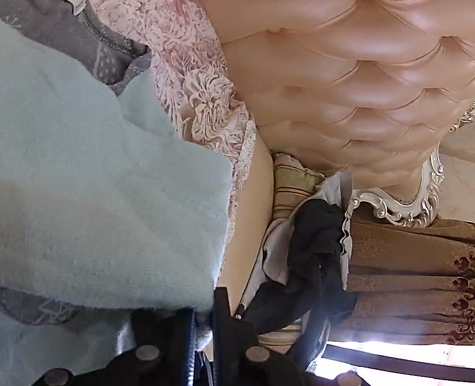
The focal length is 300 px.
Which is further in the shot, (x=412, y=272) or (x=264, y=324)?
(x=412, y=272)

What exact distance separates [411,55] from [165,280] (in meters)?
0.451

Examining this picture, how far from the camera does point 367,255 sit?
1.074 m

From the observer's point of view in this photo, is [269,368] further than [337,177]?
No

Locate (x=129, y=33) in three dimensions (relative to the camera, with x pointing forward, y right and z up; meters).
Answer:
(0.210, -0.084, 0.135)

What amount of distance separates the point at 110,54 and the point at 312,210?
57.7 centimetres

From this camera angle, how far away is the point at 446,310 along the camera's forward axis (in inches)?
35.08

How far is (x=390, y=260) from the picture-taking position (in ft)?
3.412

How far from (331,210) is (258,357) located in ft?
2.134

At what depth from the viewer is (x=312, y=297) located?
62.2 cm

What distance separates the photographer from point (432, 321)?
0.897 m

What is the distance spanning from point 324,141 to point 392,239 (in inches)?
25.45

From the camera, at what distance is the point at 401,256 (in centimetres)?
102.8

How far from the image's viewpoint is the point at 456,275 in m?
0.923

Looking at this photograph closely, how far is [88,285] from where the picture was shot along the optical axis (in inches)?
3.60

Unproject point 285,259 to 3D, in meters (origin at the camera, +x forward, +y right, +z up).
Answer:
(0.649, 0.109, -0.148)

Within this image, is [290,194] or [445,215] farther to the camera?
[445,215]
